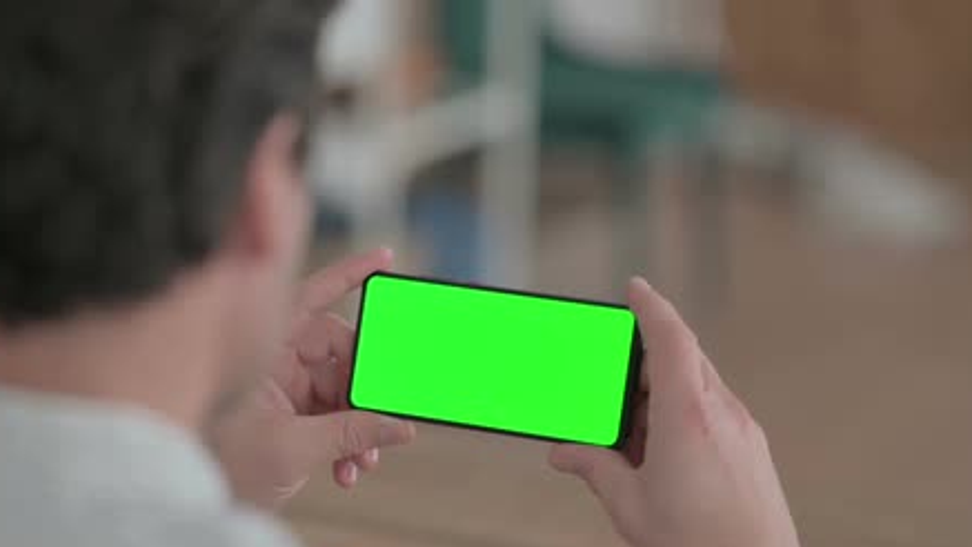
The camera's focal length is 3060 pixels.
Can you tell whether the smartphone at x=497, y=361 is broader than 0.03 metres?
Yes
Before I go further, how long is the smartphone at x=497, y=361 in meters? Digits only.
0.15
